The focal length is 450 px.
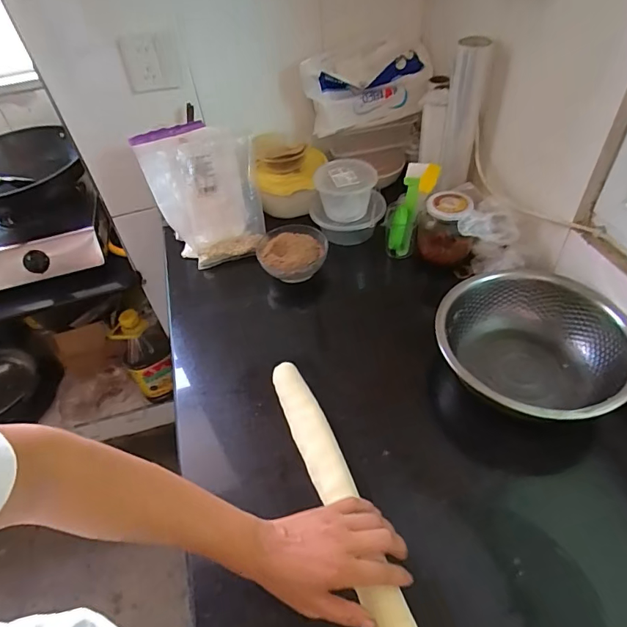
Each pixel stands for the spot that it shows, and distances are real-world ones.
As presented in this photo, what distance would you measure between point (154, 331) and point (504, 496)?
1136mm

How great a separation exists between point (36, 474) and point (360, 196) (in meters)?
0.632

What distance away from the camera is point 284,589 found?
0.391 metres

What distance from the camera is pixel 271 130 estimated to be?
94.7cm

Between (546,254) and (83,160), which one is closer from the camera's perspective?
(546,254)

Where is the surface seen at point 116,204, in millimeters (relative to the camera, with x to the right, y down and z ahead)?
(-416, -230, 946)

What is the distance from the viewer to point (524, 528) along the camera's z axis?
47.3 cm

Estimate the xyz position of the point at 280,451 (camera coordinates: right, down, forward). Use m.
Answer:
(-0.042, 0.175, 0.568)

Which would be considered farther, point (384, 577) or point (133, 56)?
point (133, 56)

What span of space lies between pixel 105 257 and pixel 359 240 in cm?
67.7

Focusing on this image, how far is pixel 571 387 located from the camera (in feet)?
1.908

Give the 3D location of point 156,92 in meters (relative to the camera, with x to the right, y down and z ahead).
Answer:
(-0.289, -0.407, 0.823)

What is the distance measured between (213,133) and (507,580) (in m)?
0.747

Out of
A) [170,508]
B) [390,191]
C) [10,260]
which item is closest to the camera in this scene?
[170,508]

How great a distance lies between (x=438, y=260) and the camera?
752 mm

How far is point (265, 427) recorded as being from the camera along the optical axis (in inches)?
23.38

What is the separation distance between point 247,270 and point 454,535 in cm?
56.6

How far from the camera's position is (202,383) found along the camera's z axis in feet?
2.109

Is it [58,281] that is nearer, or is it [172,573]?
[58,281]

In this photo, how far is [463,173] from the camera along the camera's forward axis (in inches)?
31.91

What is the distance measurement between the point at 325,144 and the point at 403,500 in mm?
659

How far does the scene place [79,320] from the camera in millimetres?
1324

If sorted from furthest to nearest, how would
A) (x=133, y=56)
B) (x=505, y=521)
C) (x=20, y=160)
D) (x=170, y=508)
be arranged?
(x=20, y=160), (x=133, y=56), (x=505, y=521), (x=170, y=508)
